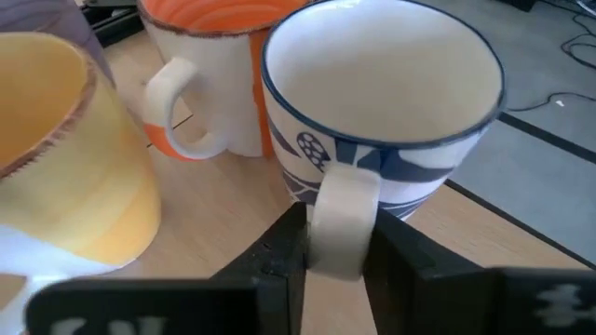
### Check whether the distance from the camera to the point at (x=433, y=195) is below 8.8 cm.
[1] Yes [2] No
2

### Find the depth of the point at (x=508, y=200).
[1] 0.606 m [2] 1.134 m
2

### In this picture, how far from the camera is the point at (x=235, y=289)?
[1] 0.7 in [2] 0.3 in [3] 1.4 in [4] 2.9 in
3

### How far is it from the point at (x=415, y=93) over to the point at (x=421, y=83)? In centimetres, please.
0.5 cm.

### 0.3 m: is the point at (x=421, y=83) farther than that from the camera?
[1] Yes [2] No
2

